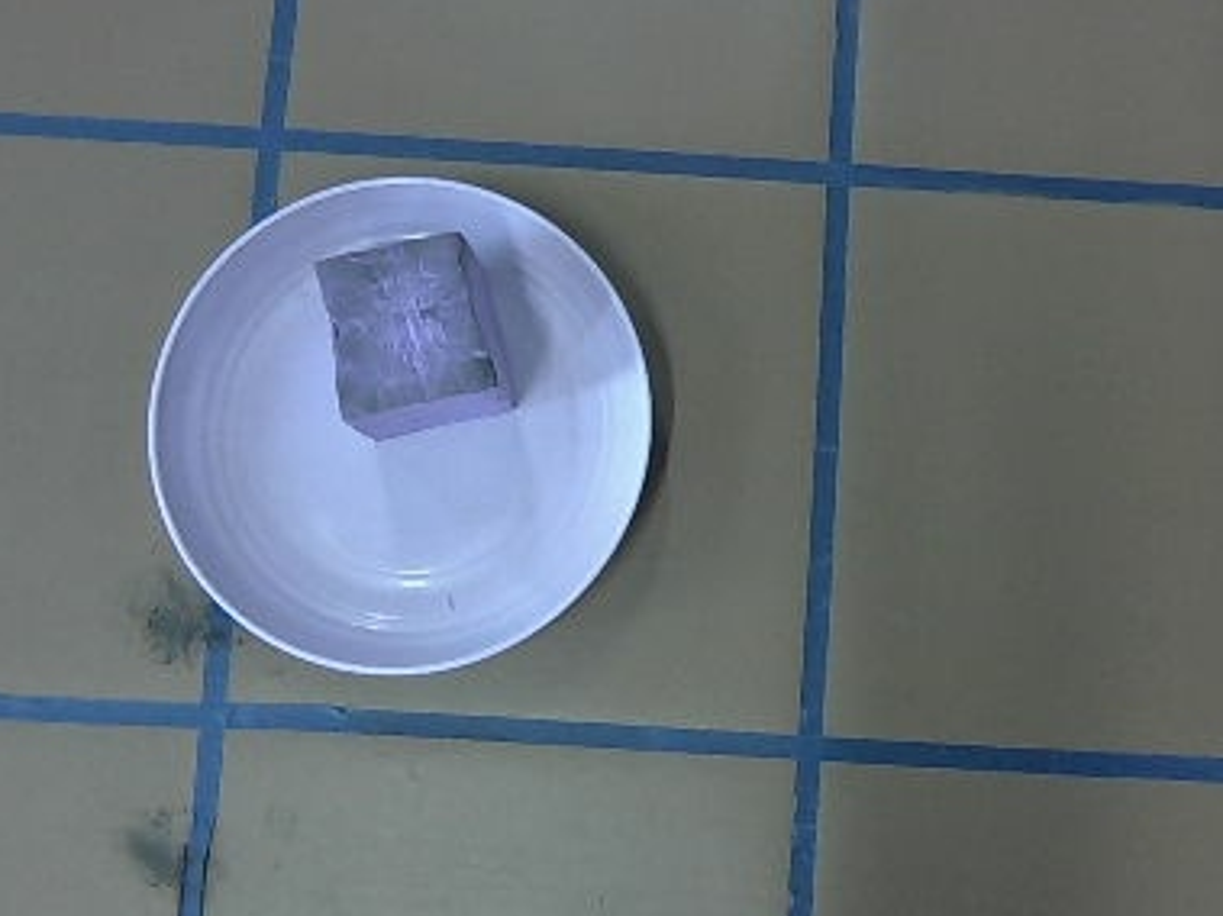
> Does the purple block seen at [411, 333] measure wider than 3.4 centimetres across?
yes
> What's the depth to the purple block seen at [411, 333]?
~55.2 centimetres
